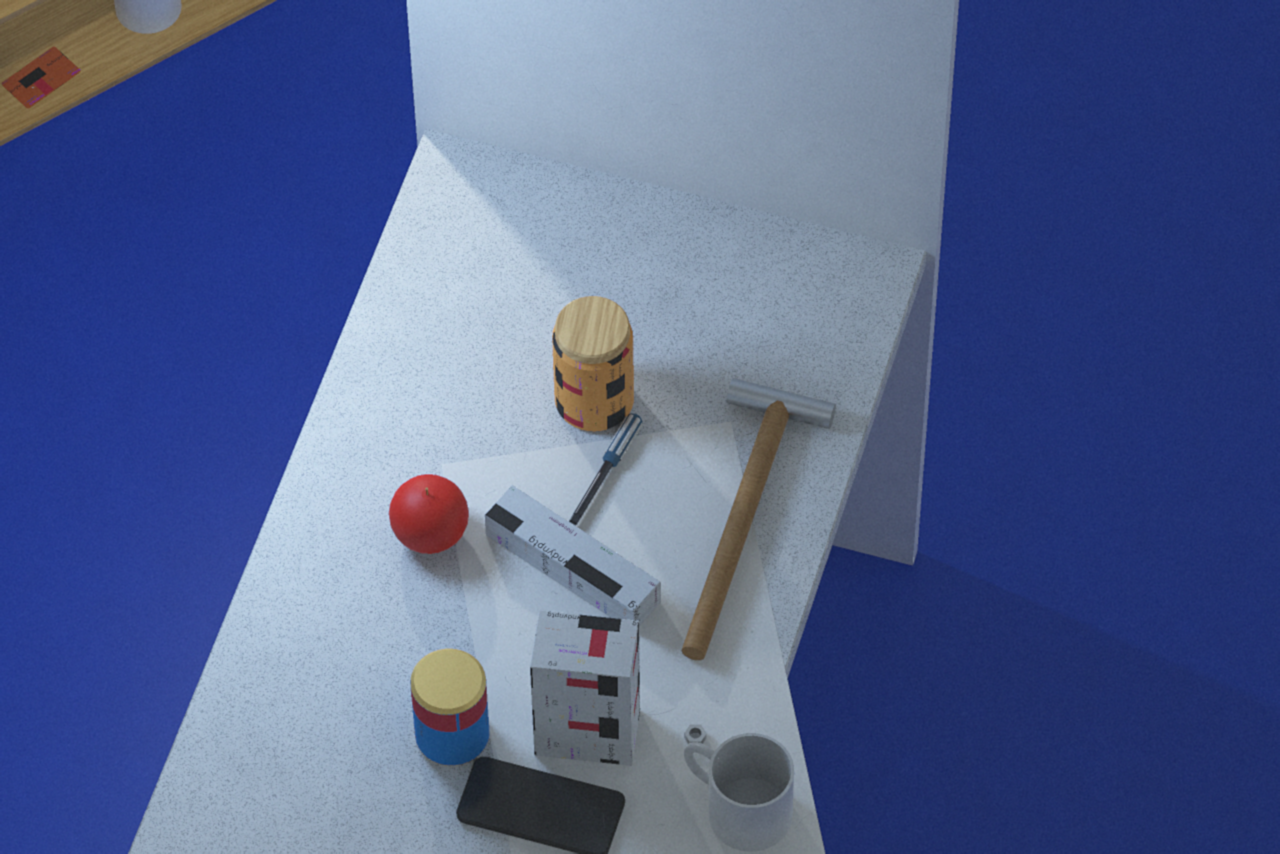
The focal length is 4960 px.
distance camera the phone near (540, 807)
16 ft
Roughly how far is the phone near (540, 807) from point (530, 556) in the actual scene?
1 ft
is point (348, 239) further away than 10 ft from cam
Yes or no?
Yes
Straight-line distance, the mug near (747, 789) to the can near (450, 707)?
1 ft
